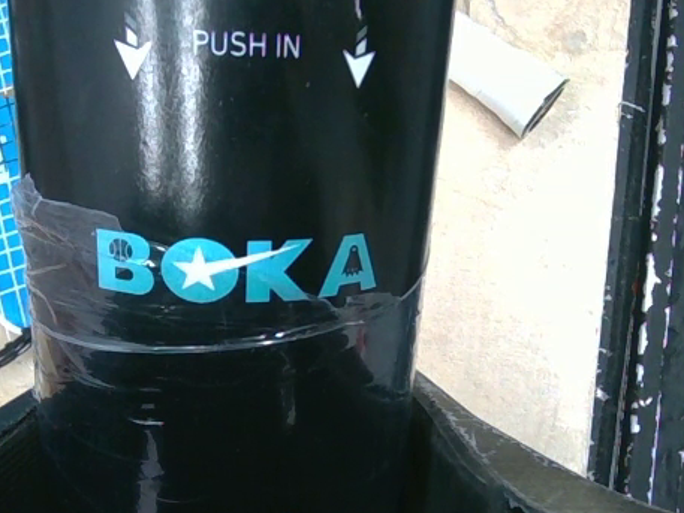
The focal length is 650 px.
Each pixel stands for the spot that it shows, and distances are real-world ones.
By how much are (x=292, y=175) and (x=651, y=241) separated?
0.259m

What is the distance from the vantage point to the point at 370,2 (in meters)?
0.073

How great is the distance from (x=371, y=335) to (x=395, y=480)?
20mm

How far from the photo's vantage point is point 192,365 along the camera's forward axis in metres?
0.078

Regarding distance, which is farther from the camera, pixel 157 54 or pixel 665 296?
pixel 665 296

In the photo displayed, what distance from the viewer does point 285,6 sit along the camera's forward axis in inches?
2.70

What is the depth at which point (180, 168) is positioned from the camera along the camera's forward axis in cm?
7.1

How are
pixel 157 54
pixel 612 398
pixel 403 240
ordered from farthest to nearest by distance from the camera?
pixel 612 398 > pixel 403 240 > pixel 157 54

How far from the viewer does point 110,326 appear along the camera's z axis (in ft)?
0.254

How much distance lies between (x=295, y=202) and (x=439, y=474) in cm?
4.2

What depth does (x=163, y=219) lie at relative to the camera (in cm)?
7.3

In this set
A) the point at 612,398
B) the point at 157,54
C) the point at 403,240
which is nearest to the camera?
the point at 157,54

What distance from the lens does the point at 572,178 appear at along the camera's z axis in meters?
0.303

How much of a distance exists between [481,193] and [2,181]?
22.7cm

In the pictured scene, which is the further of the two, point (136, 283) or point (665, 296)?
point (665, 296)

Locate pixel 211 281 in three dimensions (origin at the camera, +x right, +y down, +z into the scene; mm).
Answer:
(-16, 3, 75)

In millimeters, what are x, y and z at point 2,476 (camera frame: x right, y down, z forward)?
(-44, 28, 78)

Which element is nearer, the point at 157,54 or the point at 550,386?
the point at 157,54

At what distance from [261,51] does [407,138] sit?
2.3 centimetres

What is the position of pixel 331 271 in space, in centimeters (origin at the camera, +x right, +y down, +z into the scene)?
(-0.2, 0.2, 8.0)

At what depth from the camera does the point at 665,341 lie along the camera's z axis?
282 millimetres

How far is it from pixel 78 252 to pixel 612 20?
0.310 m

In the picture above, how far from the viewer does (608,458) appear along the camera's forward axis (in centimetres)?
27.6
